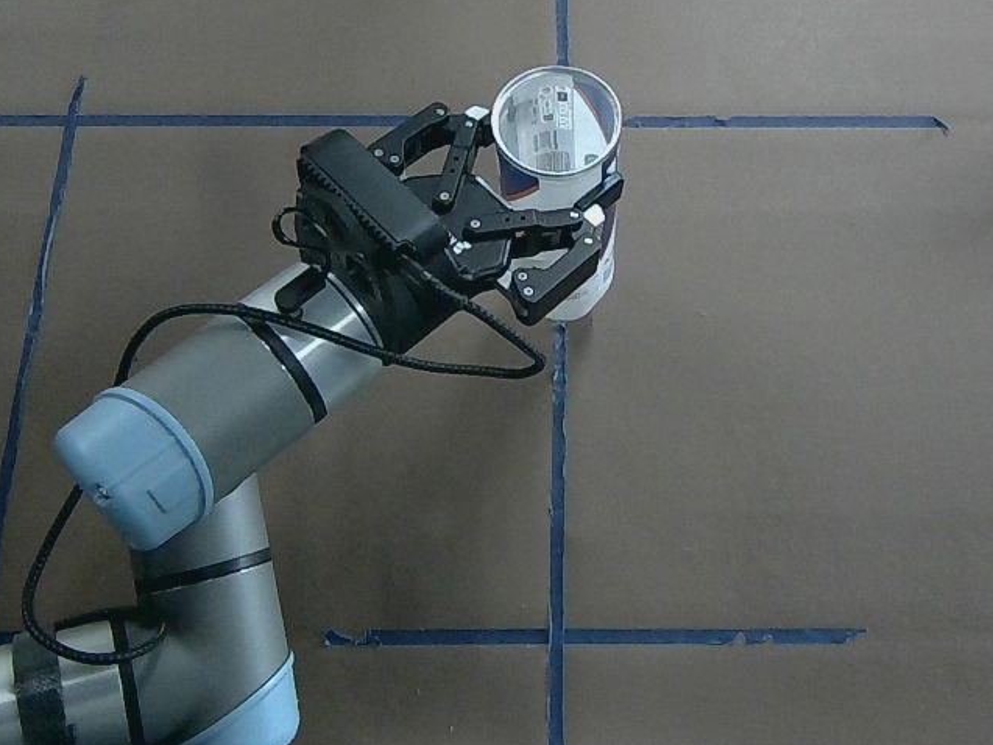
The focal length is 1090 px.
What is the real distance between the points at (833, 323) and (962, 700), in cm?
27.6
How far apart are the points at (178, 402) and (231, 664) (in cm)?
17.1
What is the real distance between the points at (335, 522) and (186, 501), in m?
0.275
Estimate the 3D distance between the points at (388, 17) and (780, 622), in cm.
57.6
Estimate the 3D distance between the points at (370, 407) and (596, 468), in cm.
17.5
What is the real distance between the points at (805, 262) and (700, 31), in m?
0.222
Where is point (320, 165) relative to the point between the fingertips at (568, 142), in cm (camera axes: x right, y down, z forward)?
-11.7, 2.5, -14.1
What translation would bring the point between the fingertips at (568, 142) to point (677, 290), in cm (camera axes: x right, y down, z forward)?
8.2, 9.7, 18.1
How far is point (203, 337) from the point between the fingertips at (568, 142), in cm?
24.5
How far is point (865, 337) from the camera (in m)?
0.832
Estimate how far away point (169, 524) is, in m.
0.520
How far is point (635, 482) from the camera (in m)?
0.796
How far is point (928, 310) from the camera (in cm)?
84.5
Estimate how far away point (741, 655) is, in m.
0.754
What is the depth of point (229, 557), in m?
0.604
